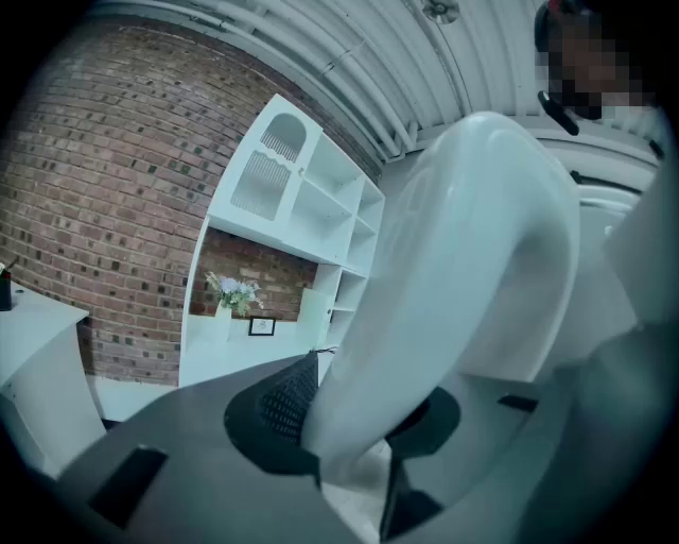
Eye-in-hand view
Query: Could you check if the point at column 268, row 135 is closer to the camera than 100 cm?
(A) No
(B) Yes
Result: (B) Yes
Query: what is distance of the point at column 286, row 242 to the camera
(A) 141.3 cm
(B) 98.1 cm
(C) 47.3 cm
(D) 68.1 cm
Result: (D) 68.1 cm
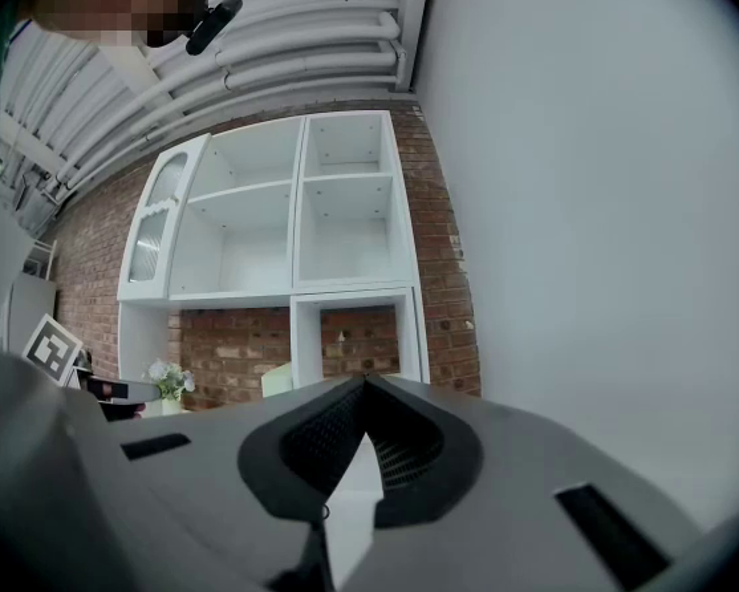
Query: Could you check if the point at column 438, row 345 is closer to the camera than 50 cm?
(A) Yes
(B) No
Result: (B) No
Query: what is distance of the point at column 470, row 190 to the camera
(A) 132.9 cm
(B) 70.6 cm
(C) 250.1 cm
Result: (B) 70.6 cm
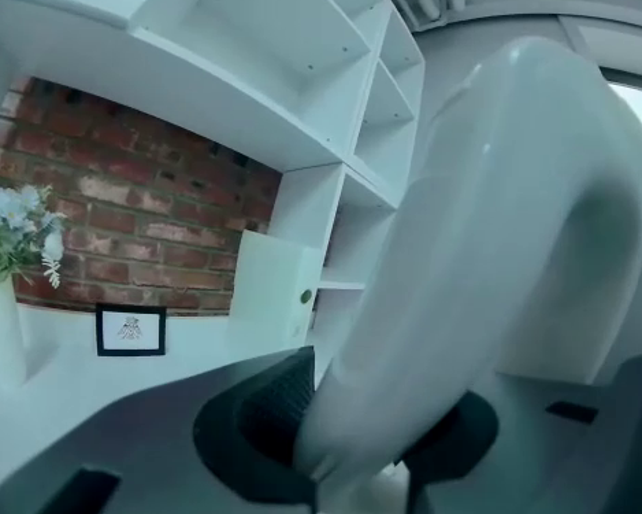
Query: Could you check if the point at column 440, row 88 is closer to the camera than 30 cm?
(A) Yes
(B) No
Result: (B) No
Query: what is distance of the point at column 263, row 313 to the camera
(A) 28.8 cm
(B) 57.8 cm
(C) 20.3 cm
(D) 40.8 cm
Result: (D) 40.8 cm
